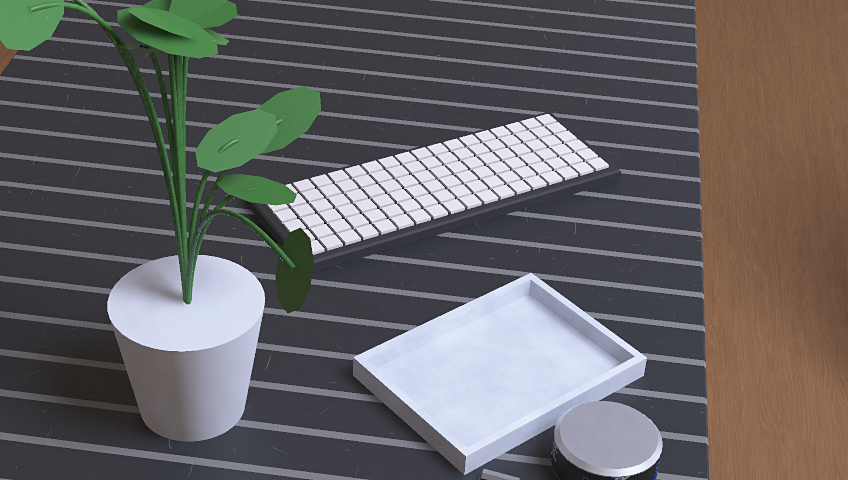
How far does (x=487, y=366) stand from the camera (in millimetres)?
1286

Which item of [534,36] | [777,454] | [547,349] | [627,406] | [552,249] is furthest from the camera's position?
[777,454]

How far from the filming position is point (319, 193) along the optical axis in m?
1.46

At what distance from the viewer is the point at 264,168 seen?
4.997ft

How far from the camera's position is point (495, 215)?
1467 millimetres

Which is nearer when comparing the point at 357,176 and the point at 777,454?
the point at 357,176

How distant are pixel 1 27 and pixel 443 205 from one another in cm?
61.5

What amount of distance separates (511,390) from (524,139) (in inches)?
14.83

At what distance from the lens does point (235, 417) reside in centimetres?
121.0

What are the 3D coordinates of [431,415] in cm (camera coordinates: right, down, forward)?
(0.6, 14.4, 123.3)

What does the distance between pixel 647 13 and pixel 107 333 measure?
84.6cm

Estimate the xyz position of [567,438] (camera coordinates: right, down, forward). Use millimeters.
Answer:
(112, 154, 1171)

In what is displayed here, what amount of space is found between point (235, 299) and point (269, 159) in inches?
15.17

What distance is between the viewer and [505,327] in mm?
1330

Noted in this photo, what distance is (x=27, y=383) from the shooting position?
4.088 feet

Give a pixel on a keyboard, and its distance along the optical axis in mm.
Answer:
(436, 188), 1478 mm

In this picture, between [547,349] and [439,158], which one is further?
[439,158]

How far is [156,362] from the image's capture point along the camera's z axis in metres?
1.13
